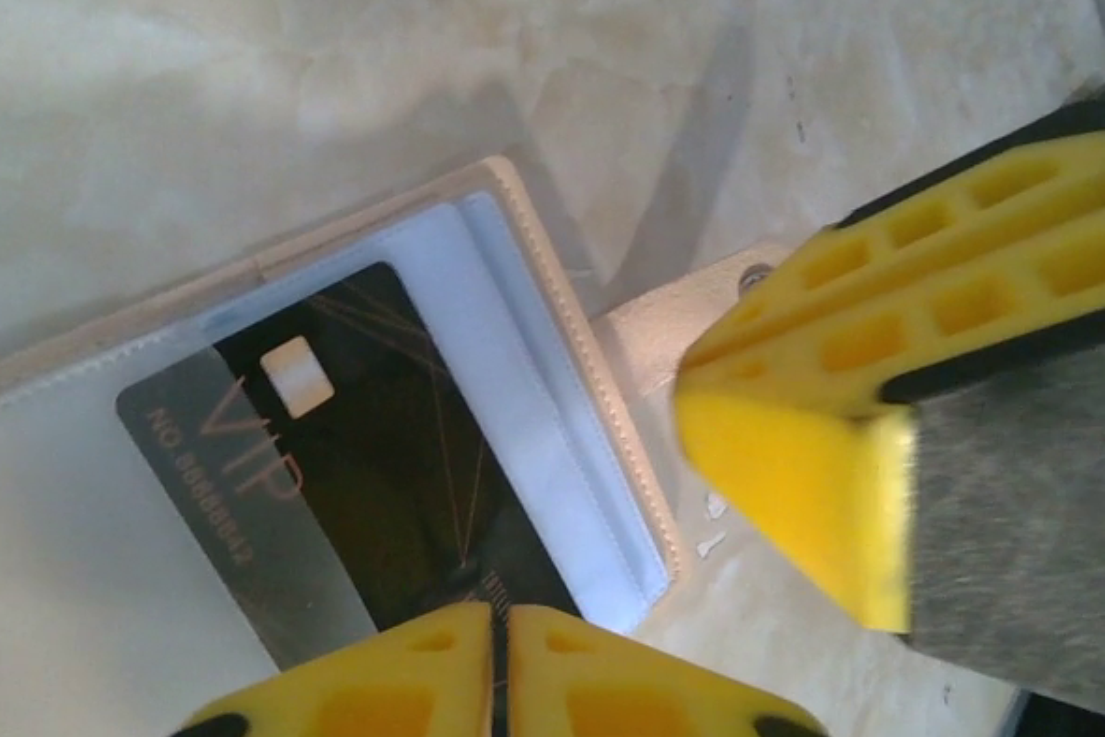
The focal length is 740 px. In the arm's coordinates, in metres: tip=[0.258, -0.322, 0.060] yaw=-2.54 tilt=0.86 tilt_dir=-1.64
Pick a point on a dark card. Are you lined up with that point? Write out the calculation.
Dark card: pixel (350, 496)
Going straight down, the gripper lands at: (388, 612)
Gap right in the picture ≈ -0.007 m
Gap up in the picture ≈ 0.018 m
Picture right, in the arm's axes = (cos(yaw), sin(yaw)) = (cos(-2.54), sin(-2.54)) = (-0.824, -0.566)
Picture up, in the arm's axes = (-sin(yaw), cos(yaw)) = (0.566, -0.824)
Move = gap right × picture right + gap up × picture up = -0.007 × (-0.824, -0.566) + 0.018 × (0.566, -0.824) = (0.016, -0.011) m
New position = tip + move = (0.258, -0.322) + (0.016, -0.011) = (0.274, -0.333) m
Distance to move = √(0.016² + (-0.011)²) = 0.019 m
Lined up (within 0.02 m)? 0.019 < 0.02, so yes
